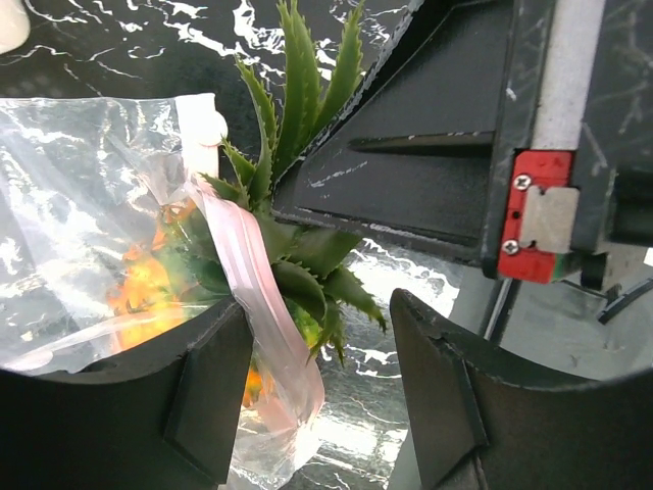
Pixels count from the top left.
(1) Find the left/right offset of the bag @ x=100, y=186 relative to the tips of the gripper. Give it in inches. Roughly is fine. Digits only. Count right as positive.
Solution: -6
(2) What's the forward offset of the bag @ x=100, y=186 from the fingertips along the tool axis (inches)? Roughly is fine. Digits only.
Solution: 5
